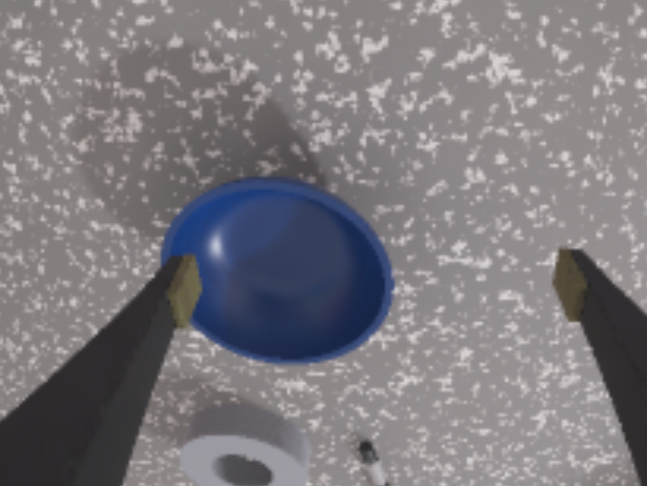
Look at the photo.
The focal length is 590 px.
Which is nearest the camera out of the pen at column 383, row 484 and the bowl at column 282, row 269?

Closer: the bowl

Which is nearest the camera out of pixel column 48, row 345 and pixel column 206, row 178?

Closer: pixel column 206, row 178

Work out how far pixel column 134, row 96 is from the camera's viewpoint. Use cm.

19.0 cm or so.

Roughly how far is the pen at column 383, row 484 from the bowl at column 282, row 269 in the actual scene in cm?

They're about 15.1 cm apart.

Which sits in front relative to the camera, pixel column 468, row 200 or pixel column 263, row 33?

Pixel column 263, row 33 is closest.

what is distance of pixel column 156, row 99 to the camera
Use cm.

Around 19.0 cm.

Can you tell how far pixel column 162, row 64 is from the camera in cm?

Roughly 18.2 cm from the viewpoint.

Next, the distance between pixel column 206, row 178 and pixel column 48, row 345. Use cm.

The distance is about 14.0 cm.

